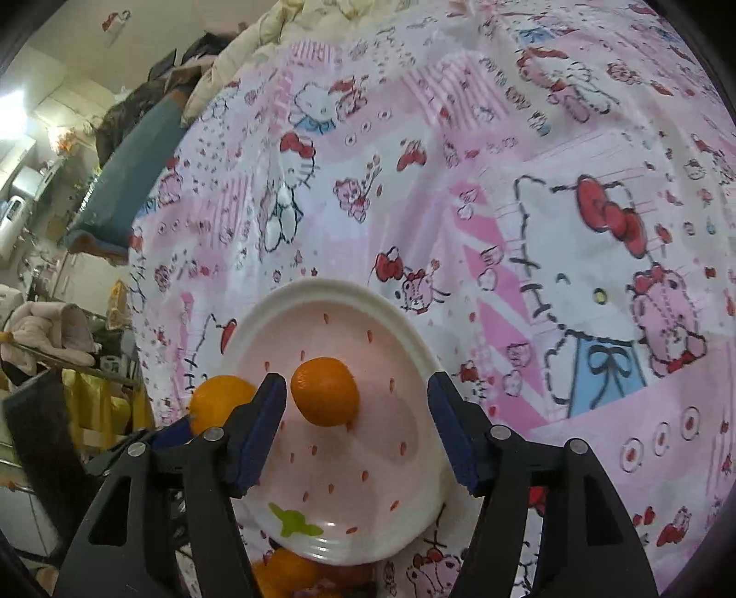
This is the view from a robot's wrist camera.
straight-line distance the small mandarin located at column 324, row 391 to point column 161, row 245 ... 35 cm
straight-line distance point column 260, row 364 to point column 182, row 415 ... 13 cm
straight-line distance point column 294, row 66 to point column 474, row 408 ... 48 cm
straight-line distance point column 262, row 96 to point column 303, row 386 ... 46 cm
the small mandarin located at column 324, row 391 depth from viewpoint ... 16 cm
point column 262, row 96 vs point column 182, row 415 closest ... Point column 182, row 415
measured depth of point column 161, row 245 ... 34 cm
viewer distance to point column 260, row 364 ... 22 cm
